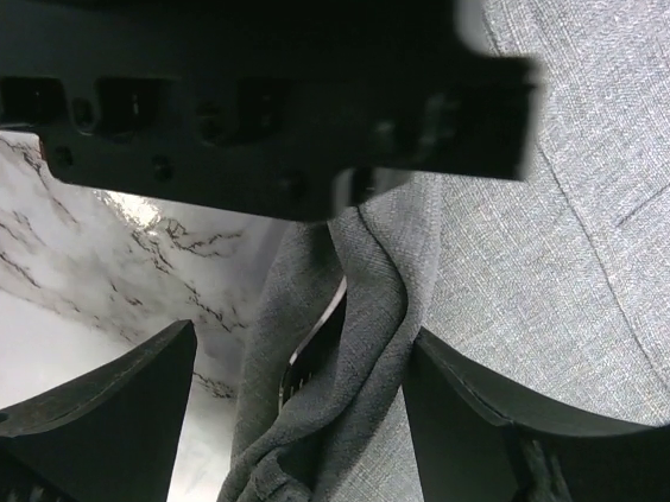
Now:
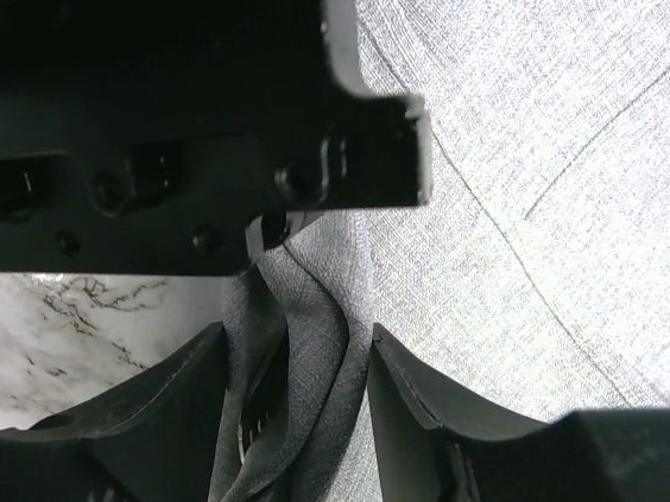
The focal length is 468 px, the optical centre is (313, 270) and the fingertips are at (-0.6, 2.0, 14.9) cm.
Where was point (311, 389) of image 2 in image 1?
[361, 358]
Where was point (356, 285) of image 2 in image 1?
[425, 266]
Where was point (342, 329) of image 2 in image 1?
[402, 305]
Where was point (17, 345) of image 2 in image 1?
[104, 272]
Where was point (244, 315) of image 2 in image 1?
[299, 273]
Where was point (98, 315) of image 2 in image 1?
[175, 255]
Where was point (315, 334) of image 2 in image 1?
[374, 304]
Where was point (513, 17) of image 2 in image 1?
[648, 1]
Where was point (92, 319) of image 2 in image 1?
[170, 259]
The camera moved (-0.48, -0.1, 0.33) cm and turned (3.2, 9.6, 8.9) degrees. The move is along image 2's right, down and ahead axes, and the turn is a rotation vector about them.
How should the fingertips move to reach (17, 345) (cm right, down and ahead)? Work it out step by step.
In image 1: (104, 272)
Lens distortion: small, but the shift is too small to rely on once the turn is undone
Estimated depth ≈ 13.8 cm
Right of the camera ≈ -8.9 cm
Down from the camera ≈ 2.2 cm
Offset = (right, down, depth) − fingertips = (-8.9, 2.2, 13.8) − (-0.6, 2.0, 14.9) = (-8.3, 0.2, -1.1) cm
Between the fingers? no
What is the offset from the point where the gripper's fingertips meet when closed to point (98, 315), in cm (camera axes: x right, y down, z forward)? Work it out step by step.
In image 1: (175, 255)
Lens distortion: small, but the shift is too small to rely on once the turn is undone
Estimated depth ≈ 14.3 cm
Right of the camera = (x − centre x) × depth ÷ focal length = (98 − 313) × 14.3 ÷ 468 = -6.6 cm
Down from the camera = (y − centre y) × depth ÷ focal length = (315 − 270) × 14.3 ÷ 468 = 1.4 cm
Offset = (right, down, depth) − fingertips = (-6.6, 1.4, 14.3) − (-0.6, 2.0, 14.9) = (-6.0, -0.6, -0.6) cm
Between the fingers? no
